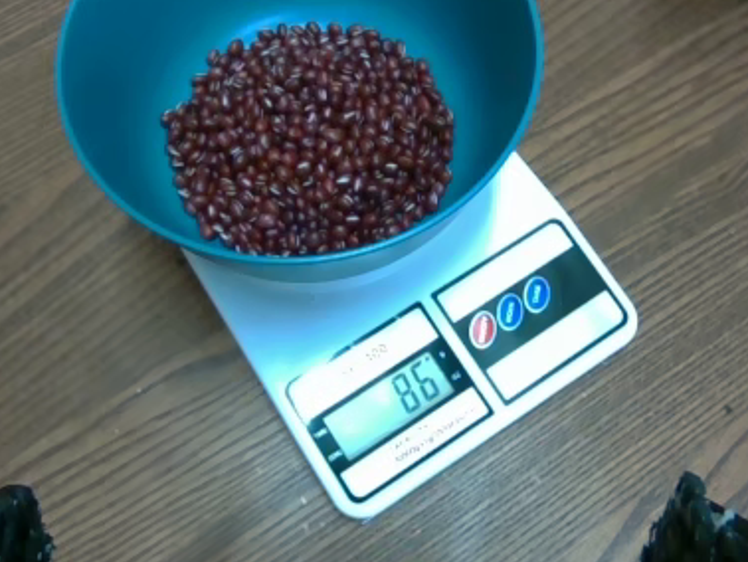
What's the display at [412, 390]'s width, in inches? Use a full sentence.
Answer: The real-world width of the display at [412, 390] is close to 0.8 in.
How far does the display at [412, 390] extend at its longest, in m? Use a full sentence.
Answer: The actual length of the display at [412, 390] is close to 0.053 m.
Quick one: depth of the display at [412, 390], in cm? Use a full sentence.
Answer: In camera coordinates, the display at [412, 390] has a depth of 26.5 cm.
